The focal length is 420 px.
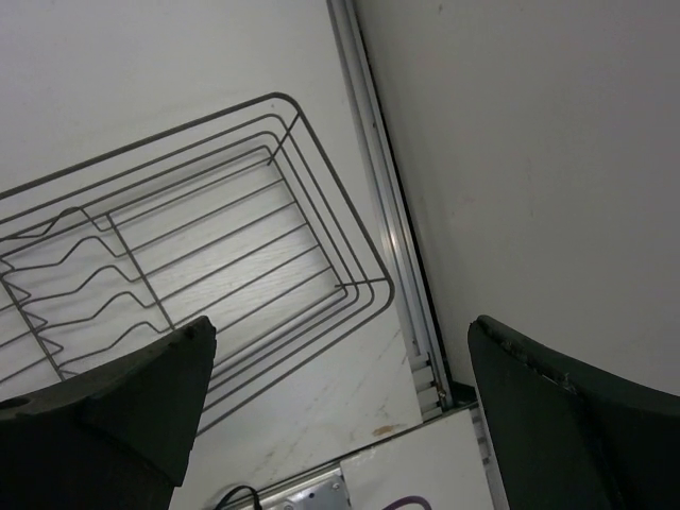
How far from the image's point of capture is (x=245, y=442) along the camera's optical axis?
18.52 inches

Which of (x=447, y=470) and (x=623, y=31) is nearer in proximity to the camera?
(x=623, y=31)

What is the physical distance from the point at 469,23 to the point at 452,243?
252 millimetres

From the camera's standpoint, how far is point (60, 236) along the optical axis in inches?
16.92

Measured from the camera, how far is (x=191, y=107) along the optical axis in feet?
1.623

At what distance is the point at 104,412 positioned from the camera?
7.9 cm

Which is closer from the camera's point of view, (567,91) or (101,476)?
(101,476)

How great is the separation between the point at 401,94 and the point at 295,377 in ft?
1.298

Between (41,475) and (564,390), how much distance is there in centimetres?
9.3

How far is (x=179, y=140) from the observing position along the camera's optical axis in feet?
1.588

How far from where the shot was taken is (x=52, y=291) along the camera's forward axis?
1.382 feet

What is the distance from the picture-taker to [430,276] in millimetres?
607

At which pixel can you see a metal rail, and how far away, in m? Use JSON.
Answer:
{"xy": [388, 213], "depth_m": 0.584}

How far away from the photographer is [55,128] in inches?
17.36

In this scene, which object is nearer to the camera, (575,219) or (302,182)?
(575,219)

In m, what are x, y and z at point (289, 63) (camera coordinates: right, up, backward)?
(-0.073, 0.256, -0.546)

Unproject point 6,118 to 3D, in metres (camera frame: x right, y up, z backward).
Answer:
(-0.349, 0.144, -0.427)

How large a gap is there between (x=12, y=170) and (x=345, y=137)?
375mm
